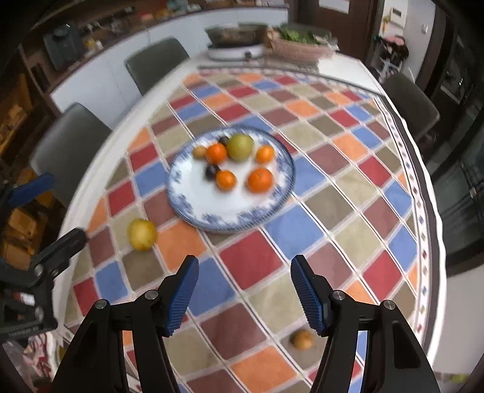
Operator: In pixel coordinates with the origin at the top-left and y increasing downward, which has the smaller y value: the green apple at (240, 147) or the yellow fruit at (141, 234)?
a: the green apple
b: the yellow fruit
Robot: a
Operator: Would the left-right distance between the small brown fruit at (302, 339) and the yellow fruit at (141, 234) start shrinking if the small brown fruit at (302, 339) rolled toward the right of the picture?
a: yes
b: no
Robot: b
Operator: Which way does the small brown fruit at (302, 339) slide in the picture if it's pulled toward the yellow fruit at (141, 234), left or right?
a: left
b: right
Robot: a
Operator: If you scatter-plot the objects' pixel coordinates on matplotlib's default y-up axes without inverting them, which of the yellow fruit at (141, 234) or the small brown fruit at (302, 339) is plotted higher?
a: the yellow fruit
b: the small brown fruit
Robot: b
